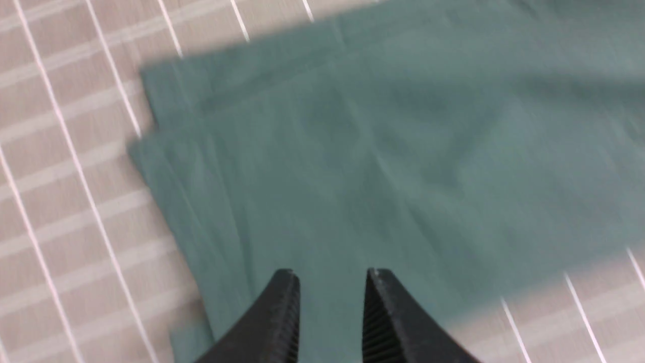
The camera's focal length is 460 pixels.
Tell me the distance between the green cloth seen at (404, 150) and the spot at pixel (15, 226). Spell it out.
Two hundred seventy-two millimetres
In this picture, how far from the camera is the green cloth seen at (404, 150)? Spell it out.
Three hundred seven millimetres
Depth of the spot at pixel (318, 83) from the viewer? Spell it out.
Three hundred eleven millimetres
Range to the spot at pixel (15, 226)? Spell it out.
Three hundred seventeen millimetres
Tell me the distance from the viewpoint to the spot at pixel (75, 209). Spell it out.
Three hundred seventeen millimetres
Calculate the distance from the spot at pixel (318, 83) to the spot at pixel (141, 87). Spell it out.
One hundred twenty-three millimetres
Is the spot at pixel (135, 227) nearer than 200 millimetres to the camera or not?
No
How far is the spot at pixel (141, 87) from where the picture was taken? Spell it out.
Three hundred twenty millimetres
